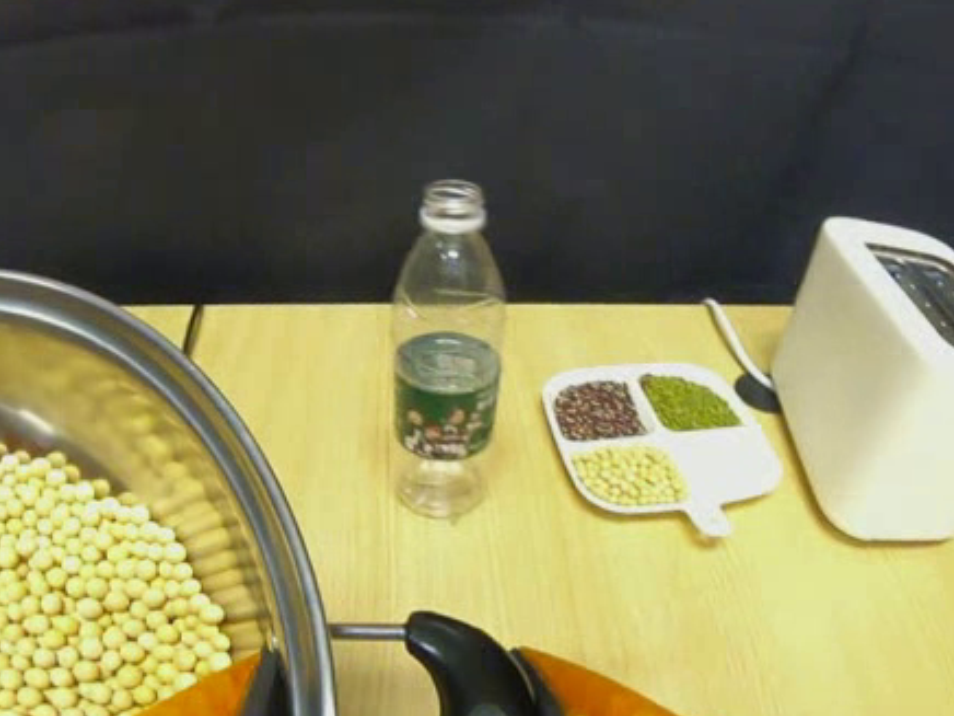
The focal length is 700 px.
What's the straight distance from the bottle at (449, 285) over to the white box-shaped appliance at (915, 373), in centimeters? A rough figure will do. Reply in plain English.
Around 27 centimeters.
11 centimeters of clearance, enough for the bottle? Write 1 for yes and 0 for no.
1
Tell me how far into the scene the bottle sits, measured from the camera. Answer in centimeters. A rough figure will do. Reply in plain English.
33 centimeters.
